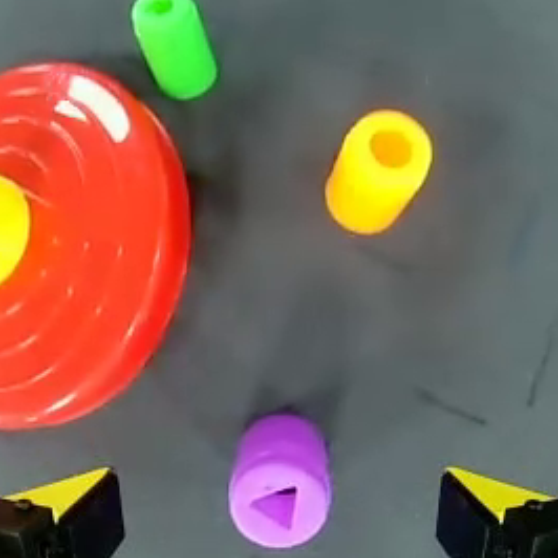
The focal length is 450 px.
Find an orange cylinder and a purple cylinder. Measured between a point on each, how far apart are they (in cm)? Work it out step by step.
Orange cylinder: at (378, 170), depth ~ 12.6 cm
Purple cylinder: at (282, 481), depth ~ 12.5 cm
Gap across the image ~ 9.6 cm
Depth gap = 12.6 - 12.5 = 0.1 cm
Distance = sqrt(gap across the image**2 + depth gap**2) = sqrt(9.6**2 + 0.1**2) = 9.6 cm
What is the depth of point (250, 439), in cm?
15.9
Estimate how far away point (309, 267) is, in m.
0.18
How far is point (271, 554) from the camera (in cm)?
17.7
